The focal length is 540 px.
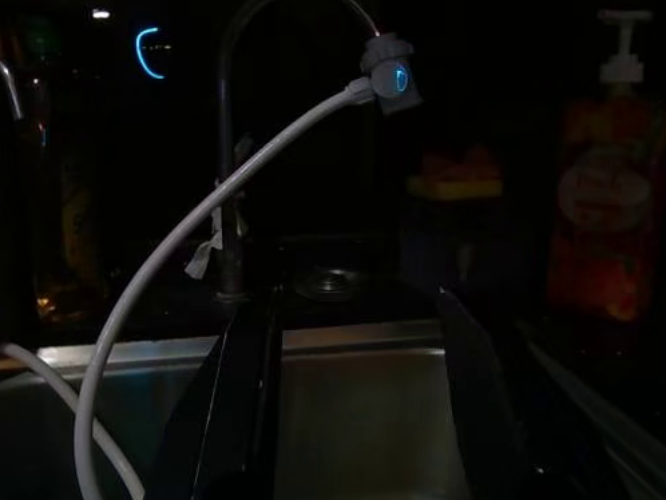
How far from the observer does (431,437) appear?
52.4 cm

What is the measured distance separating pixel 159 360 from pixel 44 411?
0.101 meters

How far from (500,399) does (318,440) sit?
460 mm

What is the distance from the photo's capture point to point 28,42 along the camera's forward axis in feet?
1.463

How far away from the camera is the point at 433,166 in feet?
1.794

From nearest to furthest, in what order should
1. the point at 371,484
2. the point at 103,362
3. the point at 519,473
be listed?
the point at 519,473
the point at 103,362
the point at 371,484

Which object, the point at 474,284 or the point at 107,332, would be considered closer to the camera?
the point at 107,332

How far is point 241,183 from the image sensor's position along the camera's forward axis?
0.406 metres

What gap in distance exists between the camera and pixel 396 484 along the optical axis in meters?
0.532

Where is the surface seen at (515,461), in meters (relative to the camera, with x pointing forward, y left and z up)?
(0.071, -0.023, -0.027)

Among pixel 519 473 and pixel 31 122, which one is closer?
pixel 519 473

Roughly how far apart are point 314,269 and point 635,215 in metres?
0.308

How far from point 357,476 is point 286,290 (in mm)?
191

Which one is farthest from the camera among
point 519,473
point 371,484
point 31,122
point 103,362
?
point 371,484

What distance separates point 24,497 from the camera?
1.491ft

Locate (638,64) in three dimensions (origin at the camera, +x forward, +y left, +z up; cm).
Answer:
(47.0, -26.7, 16.2)

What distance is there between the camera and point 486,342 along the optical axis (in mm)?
86

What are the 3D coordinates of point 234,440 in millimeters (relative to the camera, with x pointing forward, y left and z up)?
(68, 12, -24)

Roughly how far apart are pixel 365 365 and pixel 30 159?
1.134 feet

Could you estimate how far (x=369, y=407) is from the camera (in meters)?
0.514

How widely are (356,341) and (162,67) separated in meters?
0.328

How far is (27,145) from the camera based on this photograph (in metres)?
0.441

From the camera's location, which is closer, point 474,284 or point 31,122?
point 31,122
